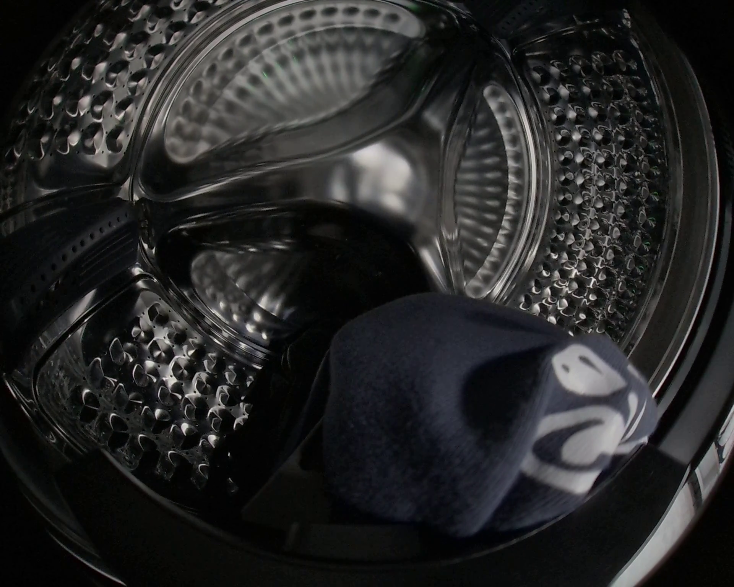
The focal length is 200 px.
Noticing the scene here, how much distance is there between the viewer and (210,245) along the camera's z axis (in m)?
0.163

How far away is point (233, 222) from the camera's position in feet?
0.476

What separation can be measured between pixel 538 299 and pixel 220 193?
0.385m

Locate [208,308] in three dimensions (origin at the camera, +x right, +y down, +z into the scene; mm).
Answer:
(-190, 19, 199)

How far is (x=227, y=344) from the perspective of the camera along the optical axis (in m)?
0.214

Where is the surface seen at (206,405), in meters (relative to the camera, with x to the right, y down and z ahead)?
(-0.155, 0.110, 0.143)

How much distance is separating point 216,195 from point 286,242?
0.250 feet

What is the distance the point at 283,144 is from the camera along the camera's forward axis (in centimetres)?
12.2

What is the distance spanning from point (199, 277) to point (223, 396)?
0.427 ft

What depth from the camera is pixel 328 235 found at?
0.543 ft

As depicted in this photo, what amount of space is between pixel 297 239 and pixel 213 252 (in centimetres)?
9.5

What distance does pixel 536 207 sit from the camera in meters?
0.209

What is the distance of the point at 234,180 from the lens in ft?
0.430

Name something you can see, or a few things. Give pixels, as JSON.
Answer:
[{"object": "drum", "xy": [597, 153]}]

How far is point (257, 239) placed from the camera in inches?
6.40
